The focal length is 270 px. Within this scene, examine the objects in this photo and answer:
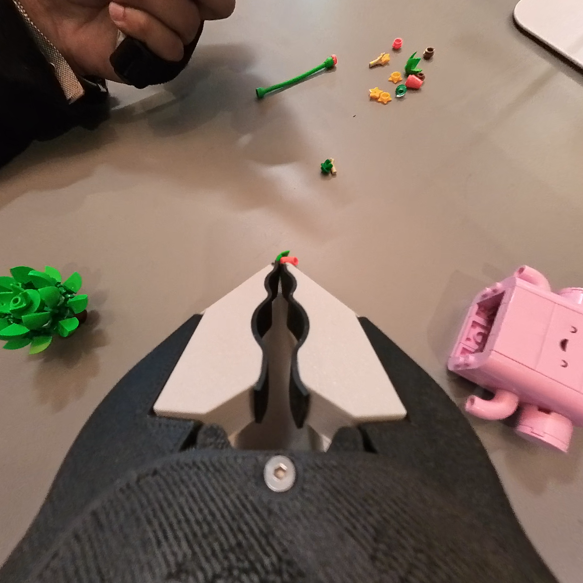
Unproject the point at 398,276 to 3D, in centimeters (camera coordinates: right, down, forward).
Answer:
(6.3, -0.9, 16.3)

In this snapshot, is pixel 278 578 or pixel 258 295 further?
pixel 258 295

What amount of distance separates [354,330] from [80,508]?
3.04 inches

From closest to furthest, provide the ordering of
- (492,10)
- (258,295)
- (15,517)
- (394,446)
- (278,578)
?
1. (278,578)
2. (394,446)
3. (258,295)
4. (15,517)
5. (492,10)

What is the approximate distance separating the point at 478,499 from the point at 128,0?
0.268m

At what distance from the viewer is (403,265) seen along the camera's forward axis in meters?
0.165

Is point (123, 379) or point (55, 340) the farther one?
point (55, 340)

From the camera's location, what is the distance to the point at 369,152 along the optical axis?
0.193 metres

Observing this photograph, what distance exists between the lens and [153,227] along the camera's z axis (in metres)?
0.182

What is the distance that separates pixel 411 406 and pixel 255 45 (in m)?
0.309

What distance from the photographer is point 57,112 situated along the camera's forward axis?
19.9 cm

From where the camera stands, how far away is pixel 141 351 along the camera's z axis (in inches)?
6.09

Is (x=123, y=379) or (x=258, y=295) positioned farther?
(x=258, y=295)

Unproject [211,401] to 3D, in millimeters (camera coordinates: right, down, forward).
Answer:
(-20, 27, 66)

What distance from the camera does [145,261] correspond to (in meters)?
0.174

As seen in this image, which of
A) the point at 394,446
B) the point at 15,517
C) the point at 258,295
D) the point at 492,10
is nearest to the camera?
the point at 394,446

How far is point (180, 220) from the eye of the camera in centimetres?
18.3

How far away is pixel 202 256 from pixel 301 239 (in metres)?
0.065

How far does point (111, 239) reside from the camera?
0.590 ft

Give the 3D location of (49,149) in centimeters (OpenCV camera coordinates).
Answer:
(-20.0, -11.8, 21.1)

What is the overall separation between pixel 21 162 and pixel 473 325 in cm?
34.5

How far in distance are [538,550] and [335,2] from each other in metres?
0.409

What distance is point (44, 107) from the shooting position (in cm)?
19.3
